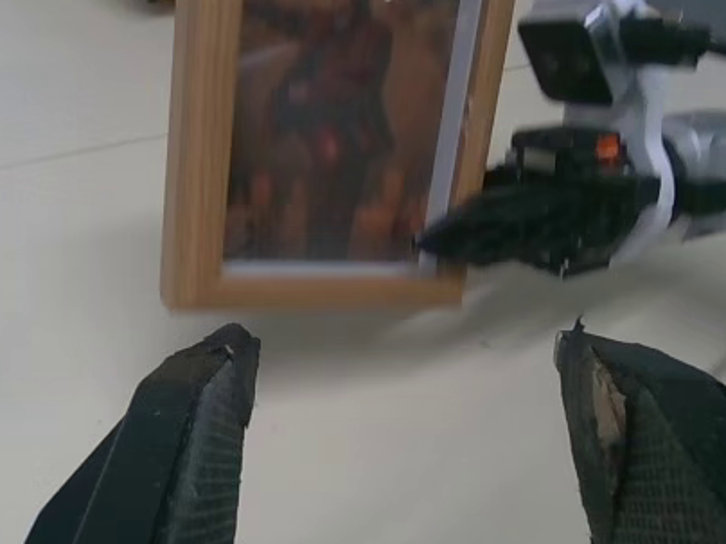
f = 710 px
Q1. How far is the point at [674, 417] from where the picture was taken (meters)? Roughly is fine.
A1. 0.07 m

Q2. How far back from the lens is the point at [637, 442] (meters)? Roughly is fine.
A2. 0.08 m

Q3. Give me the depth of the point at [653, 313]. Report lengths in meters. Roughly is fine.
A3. 0.38 m

